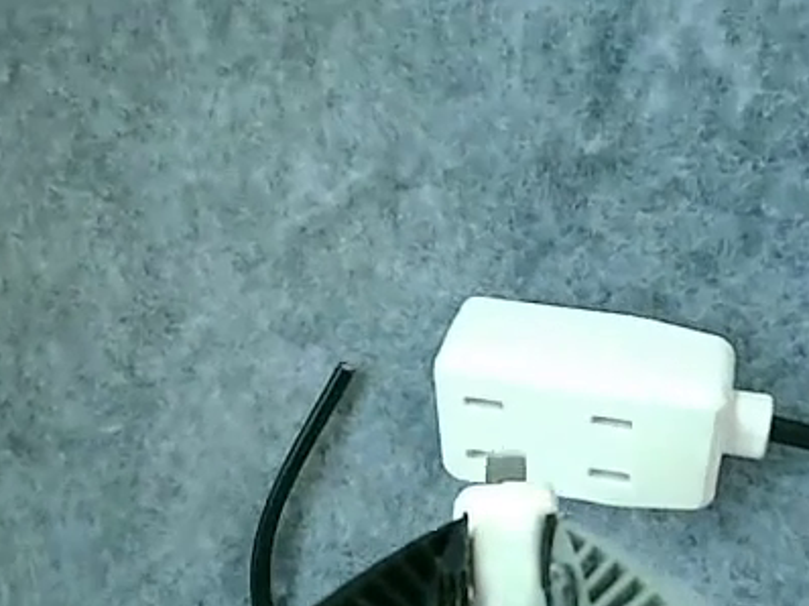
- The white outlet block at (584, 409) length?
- Around 5.4 centimetres long.
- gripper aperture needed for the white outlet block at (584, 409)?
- Approximately 3.1 centimetres.
